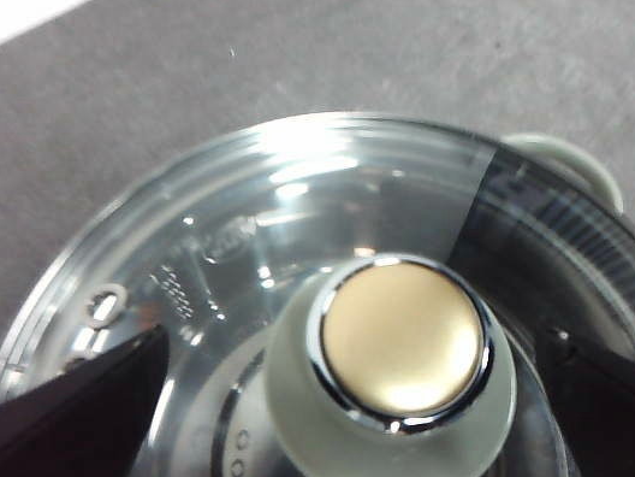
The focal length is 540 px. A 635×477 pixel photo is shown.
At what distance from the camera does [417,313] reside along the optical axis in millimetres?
138

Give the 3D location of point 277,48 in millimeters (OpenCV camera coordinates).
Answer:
(-33, -158, 457)

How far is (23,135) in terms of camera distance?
16.38 inches

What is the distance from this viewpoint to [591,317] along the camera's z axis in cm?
22.2

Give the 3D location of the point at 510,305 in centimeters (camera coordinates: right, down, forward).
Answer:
(9.3, 3.2, 25.9)

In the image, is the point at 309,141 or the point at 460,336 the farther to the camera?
the point at 309,141

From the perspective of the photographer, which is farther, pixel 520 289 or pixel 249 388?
pixel 249 388

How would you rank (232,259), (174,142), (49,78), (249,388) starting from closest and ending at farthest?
(232,259), (249,388), (174,142), (49,78)

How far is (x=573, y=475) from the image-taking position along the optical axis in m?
0.238

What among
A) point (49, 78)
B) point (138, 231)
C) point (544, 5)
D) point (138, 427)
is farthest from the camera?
point (544, 5)

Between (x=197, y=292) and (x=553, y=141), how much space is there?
18.0 cm

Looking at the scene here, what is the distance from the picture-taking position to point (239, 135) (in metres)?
0.241

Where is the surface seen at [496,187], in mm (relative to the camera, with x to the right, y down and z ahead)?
(79, -23, 237)

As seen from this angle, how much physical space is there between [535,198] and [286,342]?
0.135 meters

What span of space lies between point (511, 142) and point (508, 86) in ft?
0.669

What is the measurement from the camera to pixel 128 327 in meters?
0.212

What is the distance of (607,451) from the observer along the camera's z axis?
0.101 metres

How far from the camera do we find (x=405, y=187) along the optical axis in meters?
0.250

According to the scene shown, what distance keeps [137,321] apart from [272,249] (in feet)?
0.214

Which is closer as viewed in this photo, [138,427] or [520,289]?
[138,427]

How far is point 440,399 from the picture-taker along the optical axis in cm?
12.6

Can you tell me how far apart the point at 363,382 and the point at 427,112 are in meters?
0.328

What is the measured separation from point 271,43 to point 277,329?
351 millimetres
